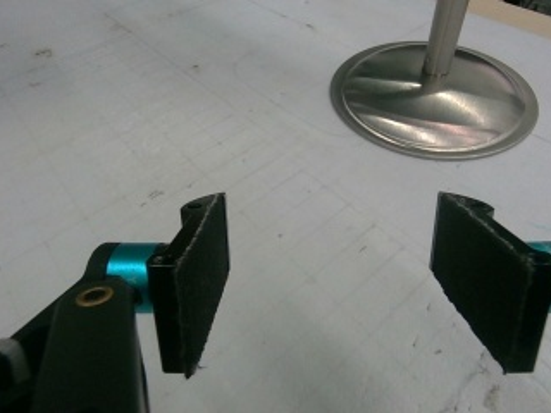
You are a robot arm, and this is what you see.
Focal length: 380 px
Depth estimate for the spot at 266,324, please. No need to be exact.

Approx. 172 mm

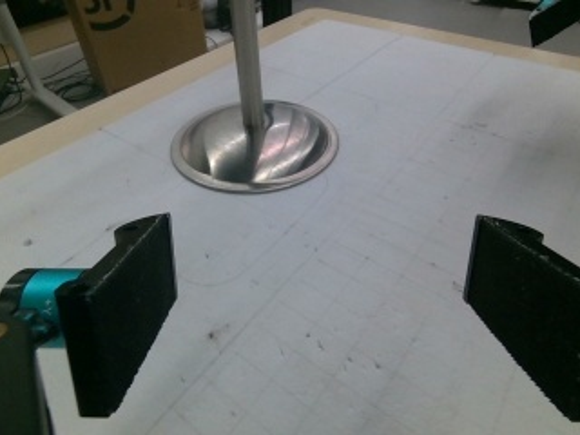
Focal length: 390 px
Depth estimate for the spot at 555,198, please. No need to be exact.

Approx. 301 mm

